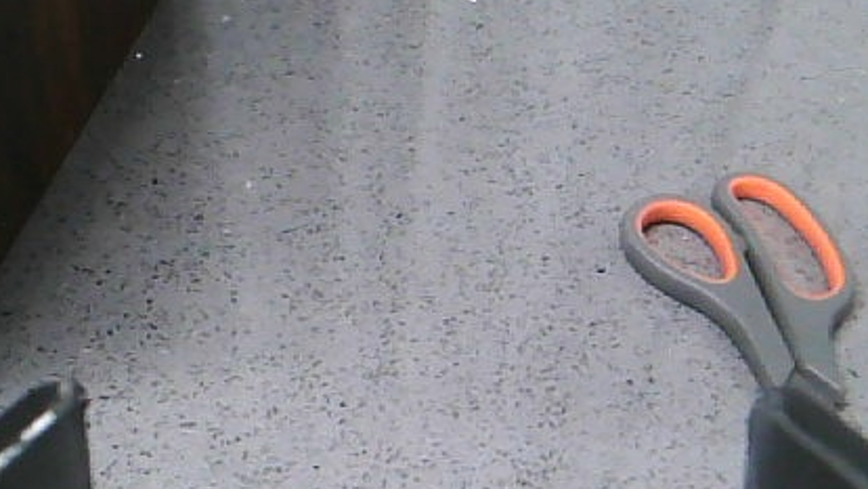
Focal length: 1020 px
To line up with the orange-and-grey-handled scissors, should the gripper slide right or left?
right
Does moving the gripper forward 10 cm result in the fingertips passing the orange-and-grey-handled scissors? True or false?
False
